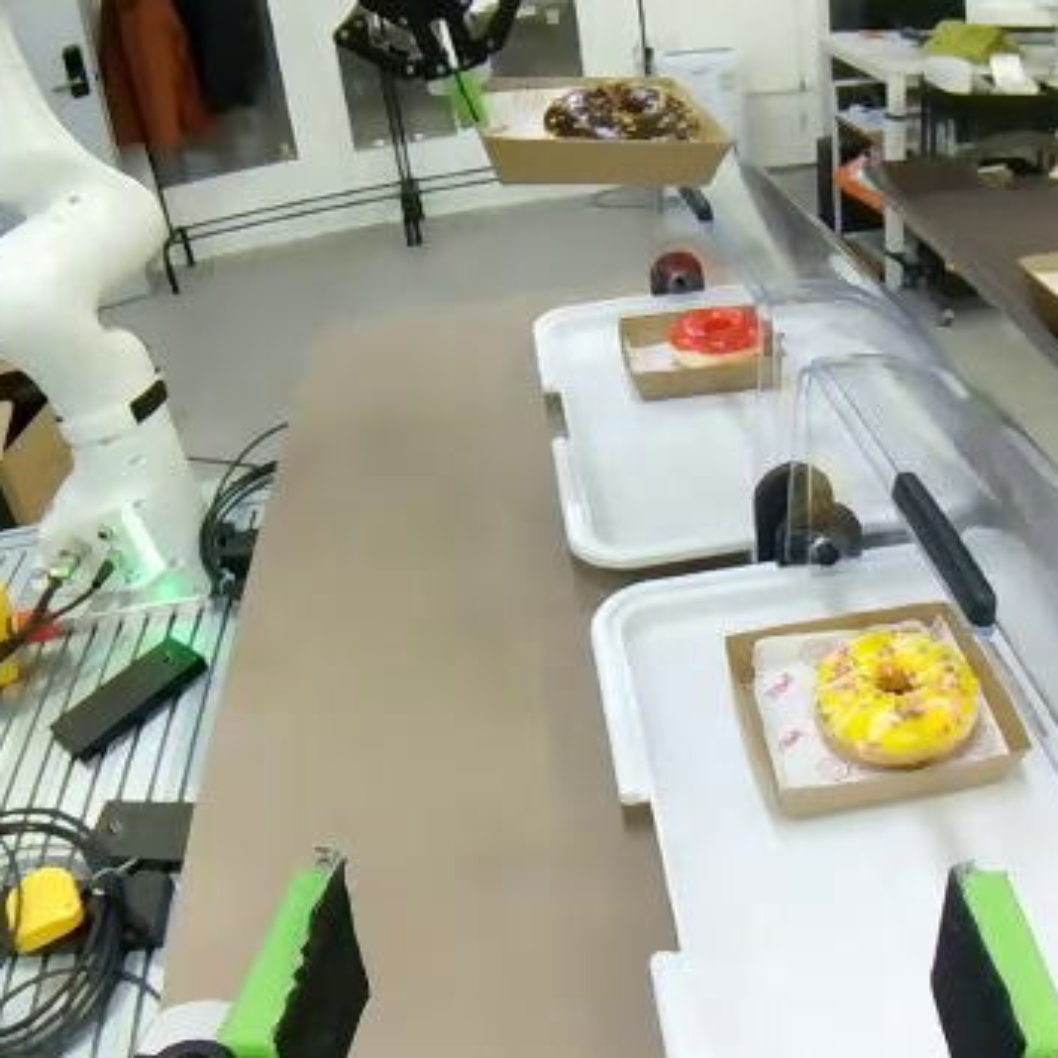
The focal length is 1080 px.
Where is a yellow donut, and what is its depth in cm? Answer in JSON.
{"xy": [899, 696], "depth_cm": 57.8}
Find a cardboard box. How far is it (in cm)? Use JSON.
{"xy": [943, 777], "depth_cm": 54.7}
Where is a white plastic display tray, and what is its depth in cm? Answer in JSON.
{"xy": [652, 474], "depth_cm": 84.0}
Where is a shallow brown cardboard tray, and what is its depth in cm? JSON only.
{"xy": [646, 331], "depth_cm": 102.8}
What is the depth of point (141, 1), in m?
3.13
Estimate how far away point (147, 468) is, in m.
1.01
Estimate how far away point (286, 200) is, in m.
3.88
